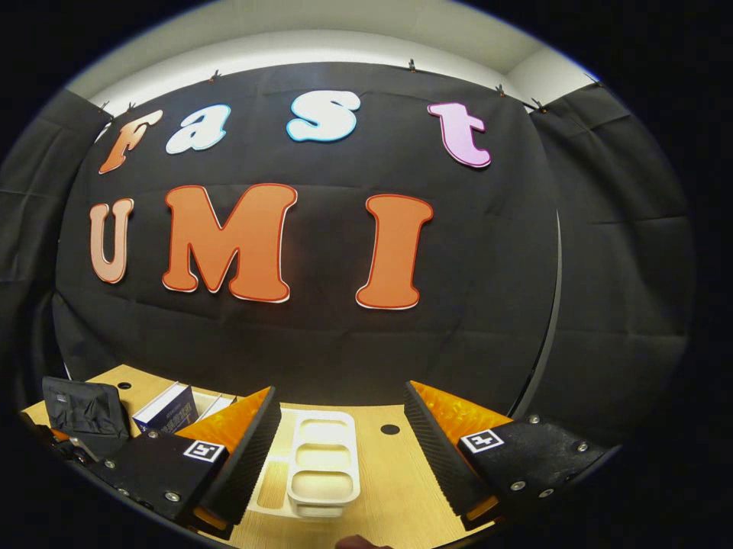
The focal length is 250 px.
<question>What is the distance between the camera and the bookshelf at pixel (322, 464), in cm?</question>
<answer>roughly 24.8 cm</answer>
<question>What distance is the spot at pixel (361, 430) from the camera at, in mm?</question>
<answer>roughly 544 mm</answer>
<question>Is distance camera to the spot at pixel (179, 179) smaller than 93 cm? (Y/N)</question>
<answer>Y</answer>
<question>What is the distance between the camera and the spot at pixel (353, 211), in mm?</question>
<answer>roughly 543 mm</answer>
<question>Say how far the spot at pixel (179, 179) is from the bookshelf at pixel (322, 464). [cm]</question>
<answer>roughly 77.6 cm</answer>
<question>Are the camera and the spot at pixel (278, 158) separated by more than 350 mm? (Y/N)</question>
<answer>Y</answer>
